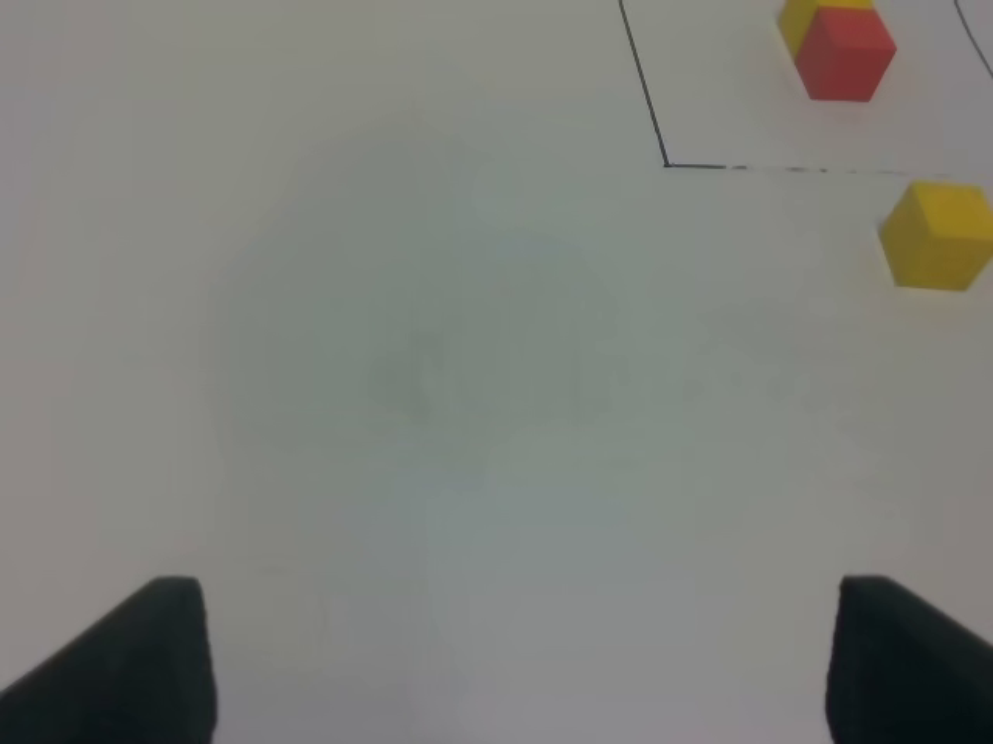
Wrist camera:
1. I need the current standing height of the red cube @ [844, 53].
0.040 m
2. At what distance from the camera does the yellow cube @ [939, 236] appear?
0.478 m
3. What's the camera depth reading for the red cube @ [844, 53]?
0.569 m
